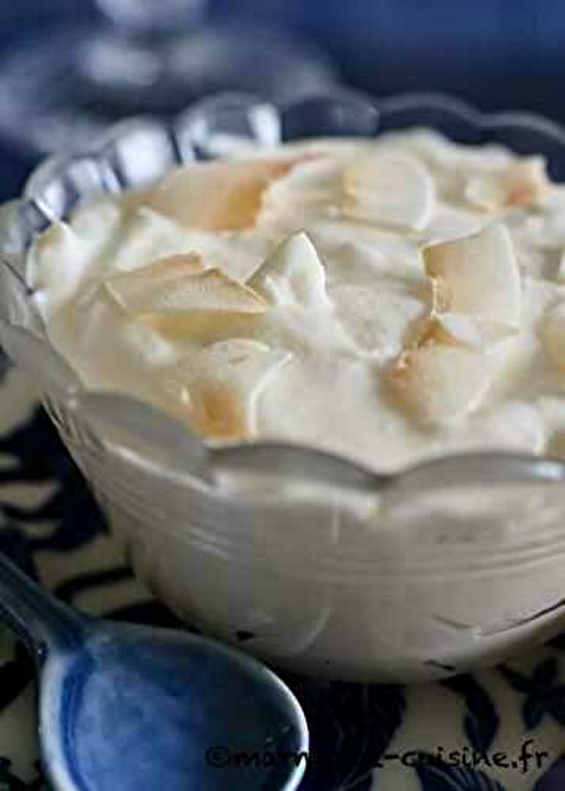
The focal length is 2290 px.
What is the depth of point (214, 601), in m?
0.38
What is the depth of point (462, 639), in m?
0.38
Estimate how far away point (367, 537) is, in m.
0.35
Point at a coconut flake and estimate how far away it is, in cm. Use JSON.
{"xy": [182, 290], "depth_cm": 38.7}
